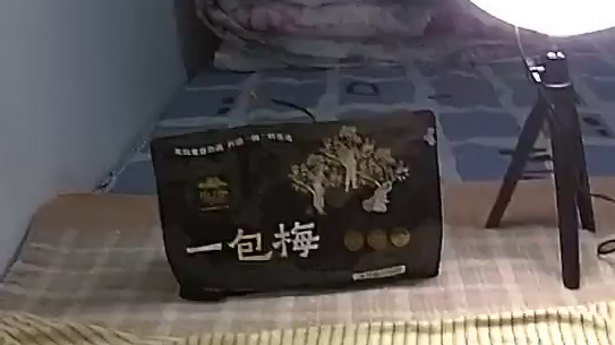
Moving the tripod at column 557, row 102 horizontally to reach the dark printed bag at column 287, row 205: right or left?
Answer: Left.
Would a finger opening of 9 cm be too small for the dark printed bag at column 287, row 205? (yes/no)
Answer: Yes.
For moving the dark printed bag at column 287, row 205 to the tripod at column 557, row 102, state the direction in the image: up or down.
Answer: Up.
